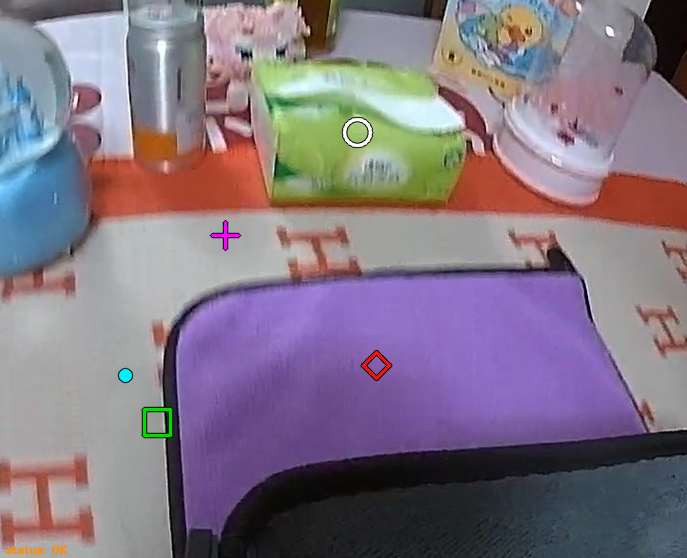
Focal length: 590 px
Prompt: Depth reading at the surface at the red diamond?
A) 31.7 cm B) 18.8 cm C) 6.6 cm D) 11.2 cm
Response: A

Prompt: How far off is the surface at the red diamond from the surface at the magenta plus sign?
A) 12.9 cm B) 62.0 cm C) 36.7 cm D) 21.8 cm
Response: A

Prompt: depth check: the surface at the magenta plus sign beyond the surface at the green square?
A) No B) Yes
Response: B

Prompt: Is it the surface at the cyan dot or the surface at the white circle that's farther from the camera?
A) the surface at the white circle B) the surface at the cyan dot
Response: A

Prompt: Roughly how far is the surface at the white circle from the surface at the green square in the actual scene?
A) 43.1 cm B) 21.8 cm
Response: B

